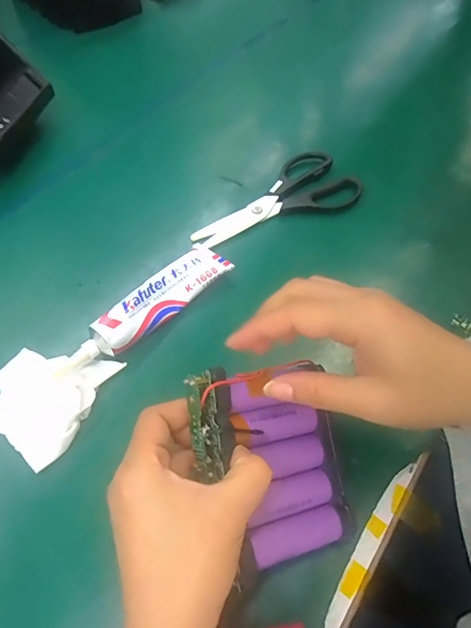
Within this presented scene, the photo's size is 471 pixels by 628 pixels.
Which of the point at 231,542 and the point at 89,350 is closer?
the point at 231,542

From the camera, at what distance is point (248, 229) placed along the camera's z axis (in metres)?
0.416

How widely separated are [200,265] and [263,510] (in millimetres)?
212

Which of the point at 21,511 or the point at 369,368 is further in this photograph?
the point at 21,511

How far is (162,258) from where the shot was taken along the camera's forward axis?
0.403 m

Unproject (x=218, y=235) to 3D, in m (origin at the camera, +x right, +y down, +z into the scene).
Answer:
(-0.017, -0.078, 0.407)

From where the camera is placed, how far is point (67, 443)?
29.7 cm

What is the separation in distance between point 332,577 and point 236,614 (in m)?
0.065

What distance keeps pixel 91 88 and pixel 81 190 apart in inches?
11.56

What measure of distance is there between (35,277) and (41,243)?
43mm

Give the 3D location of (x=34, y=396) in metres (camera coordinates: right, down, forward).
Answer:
(-0.152, 0.063, 0.308)

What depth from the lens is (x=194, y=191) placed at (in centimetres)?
45.6

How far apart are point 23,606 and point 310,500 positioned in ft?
0.616

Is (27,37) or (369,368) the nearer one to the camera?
(369,368)

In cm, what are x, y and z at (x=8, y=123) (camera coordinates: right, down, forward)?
(-24.8, -20.8, 44.6)

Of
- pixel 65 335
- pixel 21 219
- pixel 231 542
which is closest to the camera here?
pixel 231 542

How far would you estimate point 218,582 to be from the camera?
0.185m

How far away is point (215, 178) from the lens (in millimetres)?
462

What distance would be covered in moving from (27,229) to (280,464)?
0.345 m

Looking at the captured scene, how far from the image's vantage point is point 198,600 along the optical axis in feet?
0.589

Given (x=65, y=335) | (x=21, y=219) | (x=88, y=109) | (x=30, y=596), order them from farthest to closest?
(x=88, y=109) → (x=21, y=219) → (x=65, y=335) → (x=30, y=596)

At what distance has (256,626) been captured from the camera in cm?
23.6

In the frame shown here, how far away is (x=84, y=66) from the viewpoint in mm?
654
